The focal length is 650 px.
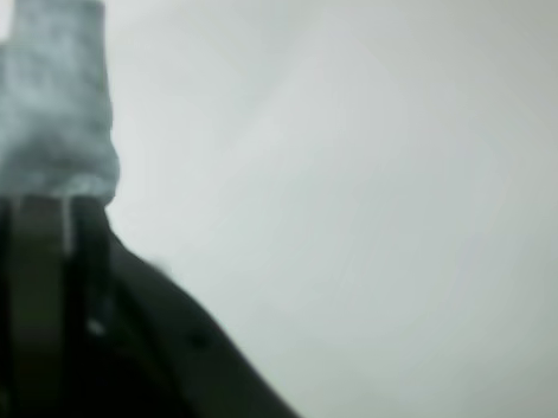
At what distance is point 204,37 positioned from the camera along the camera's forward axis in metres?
0.13

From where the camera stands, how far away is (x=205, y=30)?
13.4cm

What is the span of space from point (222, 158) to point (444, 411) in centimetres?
6.9

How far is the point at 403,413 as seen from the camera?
0.14 m

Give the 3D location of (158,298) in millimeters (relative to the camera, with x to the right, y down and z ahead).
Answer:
(-17, 12, 90)

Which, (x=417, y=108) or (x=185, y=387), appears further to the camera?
(x=417, y=108)

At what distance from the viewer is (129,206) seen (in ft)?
0.42

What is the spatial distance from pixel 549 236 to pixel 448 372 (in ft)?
0.11

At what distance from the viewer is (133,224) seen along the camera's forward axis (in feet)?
0.42

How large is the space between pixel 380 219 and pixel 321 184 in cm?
1.4

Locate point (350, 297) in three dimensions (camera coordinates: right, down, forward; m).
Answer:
(0.013, 0.018, 0.139)

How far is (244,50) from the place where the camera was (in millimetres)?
135

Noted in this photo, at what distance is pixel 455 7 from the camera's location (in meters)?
0.15

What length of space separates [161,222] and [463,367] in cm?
6.9

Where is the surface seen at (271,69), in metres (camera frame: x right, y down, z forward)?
(-0.003, -0.027, 0.137)

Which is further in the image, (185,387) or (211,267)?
(211,267)

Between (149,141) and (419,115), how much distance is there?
5.4cm

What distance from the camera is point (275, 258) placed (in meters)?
0.14

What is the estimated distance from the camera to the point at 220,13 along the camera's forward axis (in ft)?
0.44
